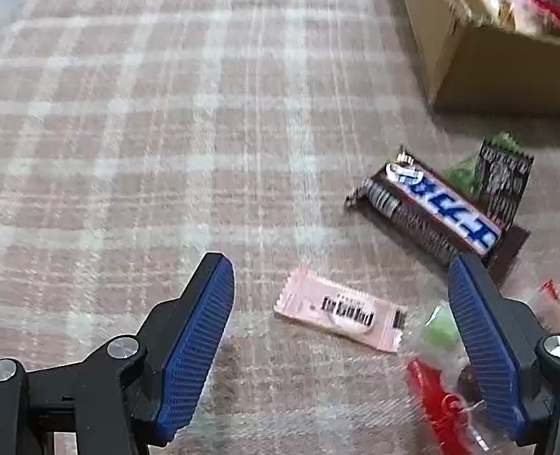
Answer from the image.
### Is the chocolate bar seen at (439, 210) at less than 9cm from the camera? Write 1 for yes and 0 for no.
0

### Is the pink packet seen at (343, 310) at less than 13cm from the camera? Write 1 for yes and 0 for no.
0

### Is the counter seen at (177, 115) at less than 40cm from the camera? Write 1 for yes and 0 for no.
1

